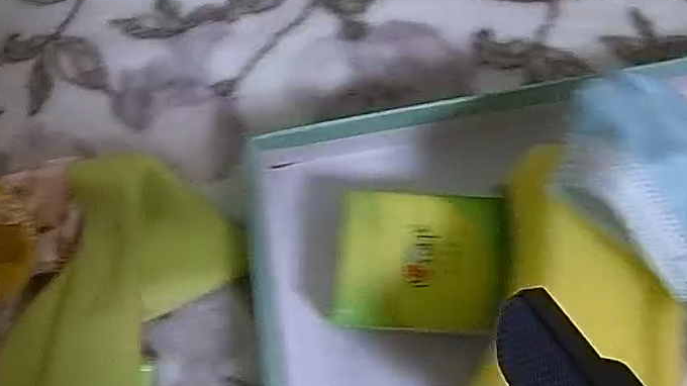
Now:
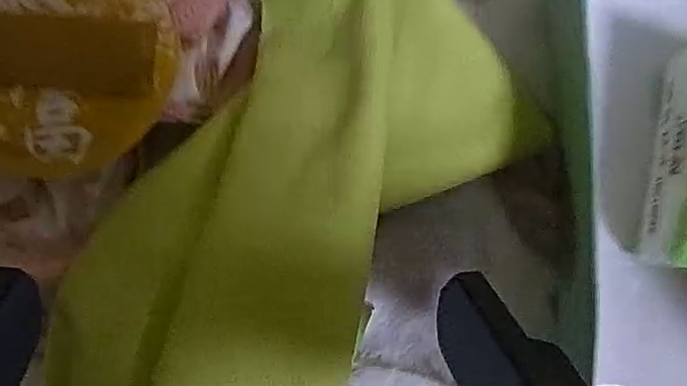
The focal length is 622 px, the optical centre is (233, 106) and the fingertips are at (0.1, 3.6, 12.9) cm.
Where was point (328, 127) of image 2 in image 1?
[109, 276]
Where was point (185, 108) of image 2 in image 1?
[49, 264]
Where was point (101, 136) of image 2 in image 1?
[4, 284]
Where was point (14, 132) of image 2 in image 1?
out of view
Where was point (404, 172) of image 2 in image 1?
[167, 292]
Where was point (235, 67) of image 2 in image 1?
[74, 238]
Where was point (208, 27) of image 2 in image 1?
[57, 219]
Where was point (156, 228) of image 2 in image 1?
[35, 333]
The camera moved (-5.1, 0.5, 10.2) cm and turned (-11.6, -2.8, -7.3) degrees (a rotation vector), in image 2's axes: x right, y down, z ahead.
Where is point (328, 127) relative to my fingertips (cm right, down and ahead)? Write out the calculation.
Match in image 1: (109, 276)
Lens distortion: small
Corrected for the turn = (109, 276) rotated by (11.6, 2.8, 7.3) degrees = (132, 131)
Shift in x = 132 − 328 = -196 px
Pixels from centre = 132 − 233 = -101 px
Depth = (focal length × move right − pixels from centre × move ahead) / shift = (622 × (-5.1) − (-101) × 10.2) / (-196) = (-3172.2 − (-1030.2)) / (-196) = -2142 / (-196) = 10.9 cm
Right of the camera = (x − centre x) × depth / focal length = (328 − 233) × 10.9 / 622 = 1.7 cm
Down from the camera = (y − centre y) × depth / focal length = (127 − 106) × 10.9 / 622 = 0.4 cm
From the fingertips = (right, down, depth) − fingertips = (1.7, 0.4, 10.9) − (0.1, 3.6, 12.9) = (1.6, -3.2, -2.0) cm
Would closing now pinch that exact spot? no
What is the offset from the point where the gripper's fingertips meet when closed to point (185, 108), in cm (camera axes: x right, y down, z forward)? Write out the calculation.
Match in image 1: (49, 264)
Lens distortion: too large to triangulate
Depth ≈ 12.6 cm
Right of the camera = (x − centre x) × depth / focal length = (185 − 233) × 12.6 / 622 = -1.0 cm
Down from the camera = (y − centre y) × depth / focal length = (108 − 106) × 12.6 / 622 = 0.0 cm
From the fingertips = (right, down, depth) − fingertips = (-1.0, 0.0, 12.6) − (0.1, 3.6, 12.9) = (-1.1, -3.6, -0.3) cm
Would closing now pinch that exact spot? no
